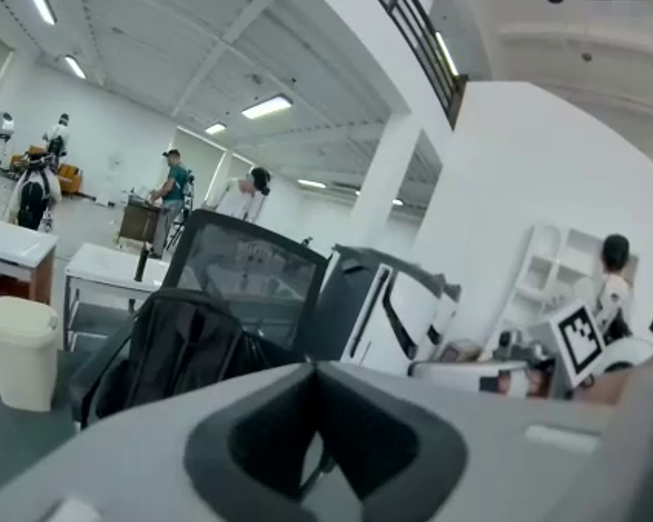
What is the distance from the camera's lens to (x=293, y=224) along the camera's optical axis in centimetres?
554.1

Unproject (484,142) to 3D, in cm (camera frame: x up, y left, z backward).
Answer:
(136.0, -188.9, -229.0)

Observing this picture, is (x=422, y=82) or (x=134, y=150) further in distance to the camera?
(x=134, y=150)

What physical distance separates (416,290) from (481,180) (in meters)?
1.90

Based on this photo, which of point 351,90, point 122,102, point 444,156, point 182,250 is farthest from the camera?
point 122,102

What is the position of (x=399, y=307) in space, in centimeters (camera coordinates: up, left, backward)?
(-25.8, -40.8, -127.1)

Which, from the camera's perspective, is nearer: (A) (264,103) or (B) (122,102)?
(A) (264,103)

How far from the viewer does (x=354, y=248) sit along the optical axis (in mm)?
1502

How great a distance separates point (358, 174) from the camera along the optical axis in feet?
15.83

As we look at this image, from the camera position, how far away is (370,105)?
242.1cm

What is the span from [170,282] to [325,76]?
2.63 metres

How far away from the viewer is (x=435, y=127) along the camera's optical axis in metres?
2.21

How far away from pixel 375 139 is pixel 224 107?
3018 mm

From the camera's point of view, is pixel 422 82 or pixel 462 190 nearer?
pixel 422 82

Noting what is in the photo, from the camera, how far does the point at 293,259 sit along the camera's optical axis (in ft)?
2.58

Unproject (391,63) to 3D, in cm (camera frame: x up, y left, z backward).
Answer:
(158.5, -56.8, -150.1)

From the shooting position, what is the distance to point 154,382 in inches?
12.49

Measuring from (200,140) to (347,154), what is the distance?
12.011ft

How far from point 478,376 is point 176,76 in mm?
4788

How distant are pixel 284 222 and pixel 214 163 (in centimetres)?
239.8

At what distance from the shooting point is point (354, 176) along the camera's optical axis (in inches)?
190.05

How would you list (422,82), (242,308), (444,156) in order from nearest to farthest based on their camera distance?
(242,308) < (422,82) < (444,156)

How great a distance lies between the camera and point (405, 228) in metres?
4.94
